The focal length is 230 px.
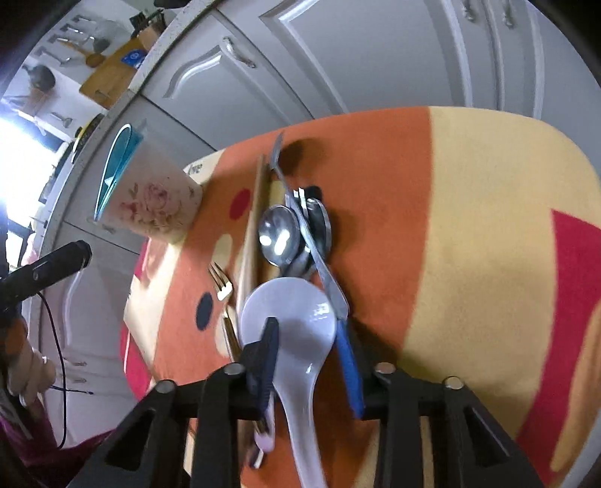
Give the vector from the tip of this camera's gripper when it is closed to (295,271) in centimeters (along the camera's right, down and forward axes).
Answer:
(-0.6, -3.3, 1.8)

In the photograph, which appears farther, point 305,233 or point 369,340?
point 305,233

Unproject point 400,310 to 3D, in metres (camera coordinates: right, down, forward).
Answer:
(0.051, 0.023, 0.112)

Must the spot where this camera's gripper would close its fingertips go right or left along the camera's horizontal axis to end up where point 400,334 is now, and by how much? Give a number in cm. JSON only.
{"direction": "right", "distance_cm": 4.9}

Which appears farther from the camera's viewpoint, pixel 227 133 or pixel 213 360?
pixel 227 133

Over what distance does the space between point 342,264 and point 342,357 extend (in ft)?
0.191

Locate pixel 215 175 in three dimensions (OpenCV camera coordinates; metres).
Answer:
(-0.115, -0.120, 0.273)

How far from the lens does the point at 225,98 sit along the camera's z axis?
0.482 metres

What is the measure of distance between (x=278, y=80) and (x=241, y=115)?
19.3cm

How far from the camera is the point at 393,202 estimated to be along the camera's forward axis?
132 mm

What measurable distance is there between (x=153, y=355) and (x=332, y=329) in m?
0.244

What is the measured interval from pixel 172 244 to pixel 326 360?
25.9cm

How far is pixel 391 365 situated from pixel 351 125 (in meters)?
0.187

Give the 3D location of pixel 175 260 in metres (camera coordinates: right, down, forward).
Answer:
(-0.157, -0.008, 0.257)

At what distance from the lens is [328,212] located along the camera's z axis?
156 mm

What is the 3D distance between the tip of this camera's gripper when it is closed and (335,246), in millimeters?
55

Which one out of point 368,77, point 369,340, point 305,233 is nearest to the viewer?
point 369,340

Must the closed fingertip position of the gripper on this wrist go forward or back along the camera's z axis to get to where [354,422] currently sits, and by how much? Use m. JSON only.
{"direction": "back", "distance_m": 0.027}

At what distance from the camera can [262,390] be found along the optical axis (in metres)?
0.071

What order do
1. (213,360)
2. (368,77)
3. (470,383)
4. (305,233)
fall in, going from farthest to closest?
(368,77) → (213,360) → (305,233) → (470,383)

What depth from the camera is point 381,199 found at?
0.451 feet

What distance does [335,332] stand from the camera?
0.115 metres

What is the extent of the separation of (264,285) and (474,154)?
0.163 meters

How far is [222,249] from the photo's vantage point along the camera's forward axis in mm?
208

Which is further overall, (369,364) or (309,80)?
(309,80)

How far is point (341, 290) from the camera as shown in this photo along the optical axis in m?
0.128

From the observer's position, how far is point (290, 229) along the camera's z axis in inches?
5.78
